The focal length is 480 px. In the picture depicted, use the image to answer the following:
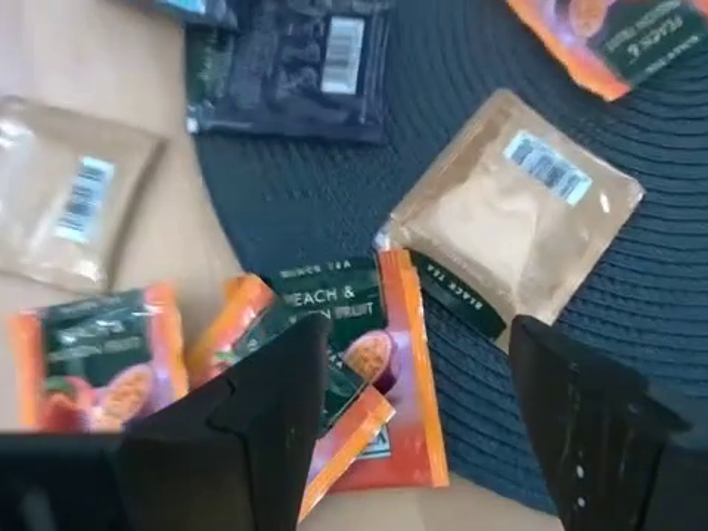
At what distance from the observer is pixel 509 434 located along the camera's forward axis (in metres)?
0.153

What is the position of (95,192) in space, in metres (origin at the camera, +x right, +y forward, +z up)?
(-0.095, 0.180, 0.027)

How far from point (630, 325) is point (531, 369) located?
85 millimetres

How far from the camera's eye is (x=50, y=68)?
19.6 centimetres

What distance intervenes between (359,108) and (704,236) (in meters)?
0.130

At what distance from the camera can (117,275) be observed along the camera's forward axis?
6.95 inches

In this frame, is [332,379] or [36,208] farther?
[36,208]

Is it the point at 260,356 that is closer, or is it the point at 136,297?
the point at 260,356

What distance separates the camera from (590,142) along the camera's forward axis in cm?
17.1

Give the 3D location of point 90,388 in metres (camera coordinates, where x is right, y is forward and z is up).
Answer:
(-0.087, 0.161, -0.041)

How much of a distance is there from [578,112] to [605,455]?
142 mm

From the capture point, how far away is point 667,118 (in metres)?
0.167

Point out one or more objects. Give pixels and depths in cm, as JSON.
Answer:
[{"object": "beige sachet", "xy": [519, 221], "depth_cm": 16.3}, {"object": "orange peach sachet", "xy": [348, 332], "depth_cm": 15.6}]

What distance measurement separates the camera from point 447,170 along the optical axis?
0.554 feet

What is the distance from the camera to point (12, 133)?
190mm

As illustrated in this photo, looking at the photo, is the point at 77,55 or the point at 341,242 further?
the point at 77,55

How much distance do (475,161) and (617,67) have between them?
6.5 cm

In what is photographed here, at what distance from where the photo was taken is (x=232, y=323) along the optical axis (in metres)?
0.162
